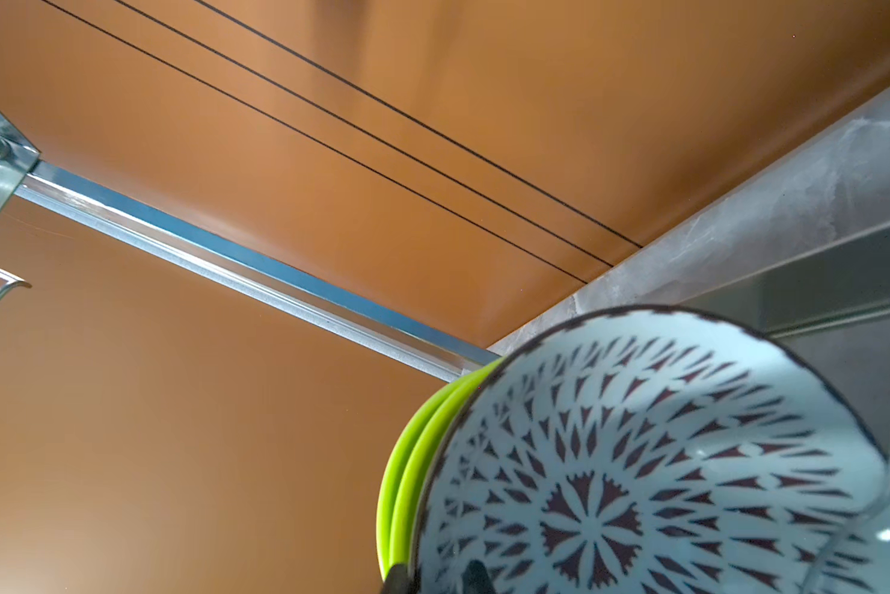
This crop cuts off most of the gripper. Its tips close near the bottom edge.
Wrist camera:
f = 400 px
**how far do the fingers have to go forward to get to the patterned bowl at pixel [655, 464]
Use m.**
0.03 metres in the pointing direction.

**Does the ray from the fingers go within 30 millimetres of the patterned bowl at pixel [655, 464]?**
No

